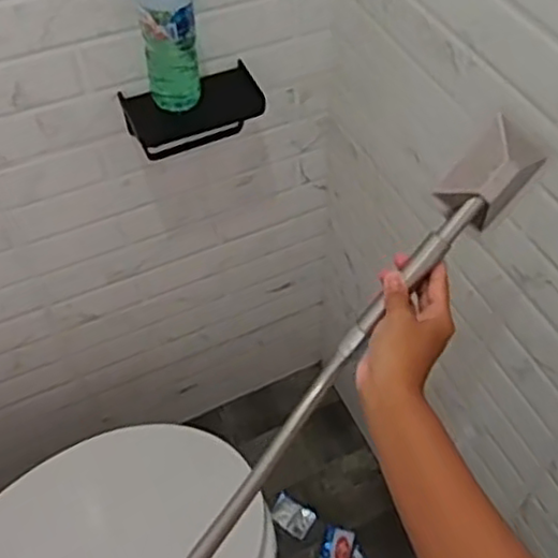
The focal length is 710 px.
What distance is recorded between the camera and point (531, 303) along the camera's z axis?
78.9 cm

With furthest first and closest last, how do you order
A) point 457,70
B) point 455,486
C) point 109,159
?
point 109,159, point 457,70, point 455,486

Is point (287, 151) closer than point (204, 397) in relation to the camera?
Yes

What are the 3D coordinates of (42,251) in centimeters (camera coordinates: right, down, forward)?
(-34.7, -4.2, 107.7)

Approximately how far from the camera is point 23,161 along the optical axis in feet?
3.140

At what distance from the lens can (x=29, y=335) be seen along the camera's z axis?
3.939ft

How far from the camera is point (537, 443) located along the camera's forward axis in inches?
35.16

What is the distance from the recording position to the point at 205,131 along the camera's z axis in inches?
37.33

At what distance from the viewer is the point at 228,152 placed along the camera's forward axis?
43.34 inches

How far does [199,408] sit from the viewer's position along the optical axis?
4.794 feet

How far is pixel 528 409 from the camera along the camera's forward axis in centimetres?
88.2

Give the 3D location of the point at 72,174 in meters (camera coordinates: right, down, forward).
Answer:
(-0.288, -0.148, 1.012)

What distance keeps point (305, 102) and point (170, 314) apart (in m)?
0.478

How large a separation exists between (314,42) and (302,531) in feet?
3.100

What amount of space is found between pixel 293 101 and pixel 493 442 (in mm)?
582

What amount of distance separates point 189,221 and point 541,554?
2.381 ft

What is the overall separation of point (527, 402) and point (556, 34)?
1.536 ft

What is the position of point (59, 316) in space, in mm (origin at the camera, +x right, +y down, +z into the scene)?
(-357, 59, 1202)

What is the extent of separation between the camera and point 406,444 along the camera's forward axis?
19.47 inches

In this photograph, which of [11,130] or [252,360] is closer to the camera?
[11,130]

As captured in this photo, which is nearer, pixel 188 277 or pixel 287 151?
pixel 287 151

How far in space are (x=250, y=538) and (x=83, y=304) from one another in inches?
18.19

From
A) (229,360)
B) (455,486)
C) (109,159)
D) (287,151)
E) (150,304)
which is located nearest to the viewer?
(455,486)
